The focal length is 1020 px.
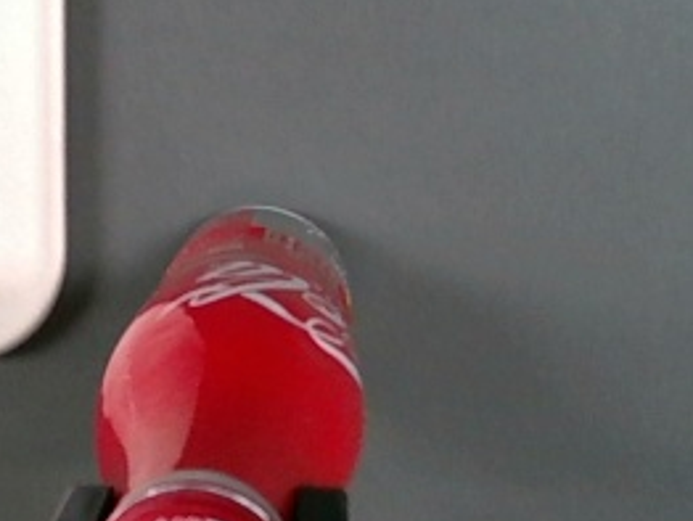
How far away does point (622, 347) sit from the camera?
1.060ft

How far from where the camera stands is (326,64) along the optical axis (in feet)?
0.997

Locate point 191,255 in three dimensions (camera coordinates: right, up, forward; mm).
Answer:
(-37, 1, 239)

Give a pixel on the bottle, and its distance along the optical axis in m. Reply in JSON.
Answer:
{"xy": [226, 371], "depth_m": 0.168}

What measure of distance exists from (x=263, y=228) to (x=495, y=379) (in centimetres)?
10.1

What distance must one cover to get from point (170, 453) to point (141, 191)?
169 millimetres

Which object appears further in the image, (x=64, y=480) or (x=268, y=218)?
(x=64, y=480)

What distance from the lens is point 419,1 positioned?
0.302 m

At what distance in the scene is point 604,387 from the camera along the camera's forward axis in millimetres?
325

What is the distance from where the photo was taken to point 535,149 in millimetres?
312

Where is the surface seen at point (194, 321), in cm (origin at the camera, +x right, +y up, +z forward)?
(-2.7, -1.1, 18.0)

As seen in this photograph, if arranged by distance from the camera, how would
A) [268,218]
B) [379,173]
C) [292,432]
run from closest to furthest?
[292,432]
[268,218]
[379,173]

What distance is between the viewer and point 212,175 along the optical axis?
30.8 centimetres

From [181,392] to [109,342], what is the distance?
15.8 cm

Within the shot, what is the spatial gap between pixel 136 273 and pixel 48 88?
0.205 ft

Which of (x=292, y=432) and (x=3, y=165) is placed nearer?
(x=292, y=432)

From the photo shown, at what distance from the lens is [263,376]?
0.169 meters

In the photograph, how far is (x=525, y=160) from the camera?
1.023ft
